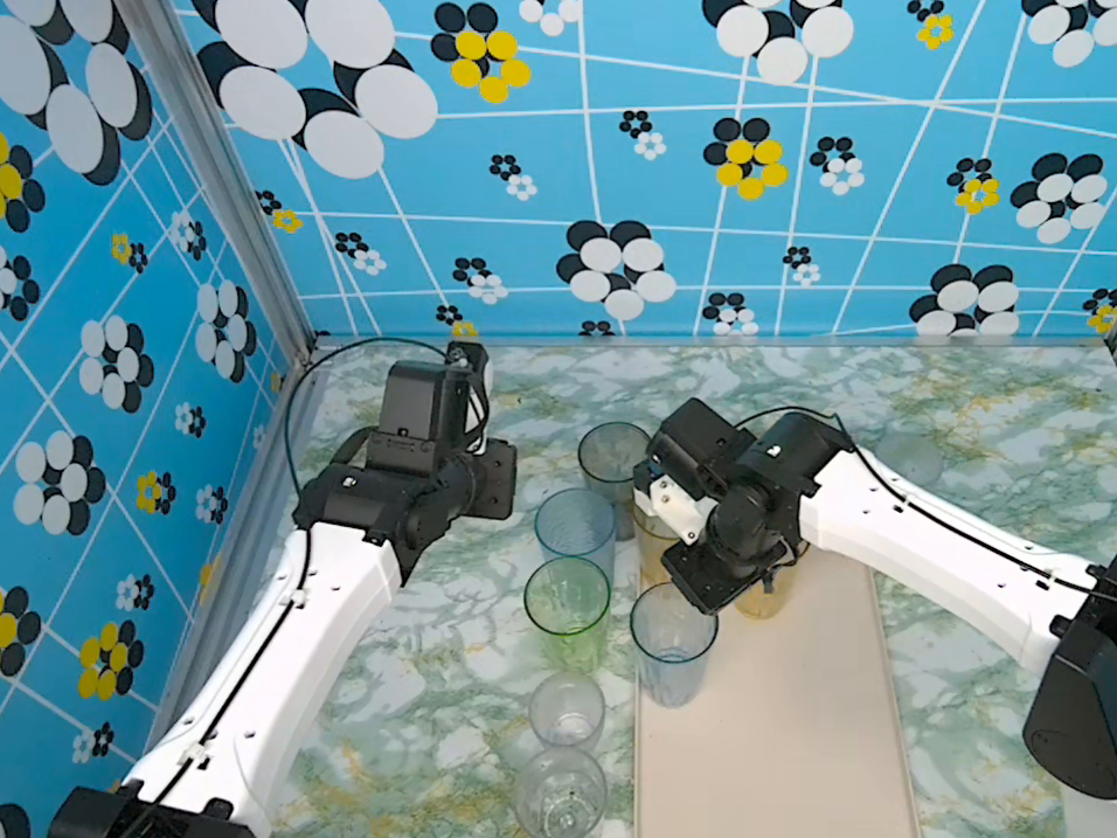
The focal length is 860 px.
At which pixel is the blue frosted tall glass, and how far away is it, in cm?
(574, 521), 94.4 cm
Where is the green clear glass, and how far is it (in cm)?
(564, 594), 89.2 cm
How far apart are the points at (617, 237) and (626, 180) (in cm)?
9.3
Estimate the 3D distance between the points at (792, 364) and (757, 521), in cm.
63.2
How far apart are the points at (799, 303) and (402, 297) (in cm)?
56.6
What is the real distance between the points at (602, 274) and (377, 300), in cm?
32.4
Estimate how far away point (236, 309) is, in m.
1.114
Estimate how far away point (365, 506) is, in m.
0.549
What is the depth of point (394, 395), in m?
0.606
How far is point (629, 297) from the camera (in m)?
1.217
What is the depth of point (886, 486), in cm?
57.0
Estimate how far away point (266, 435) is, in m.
1.187
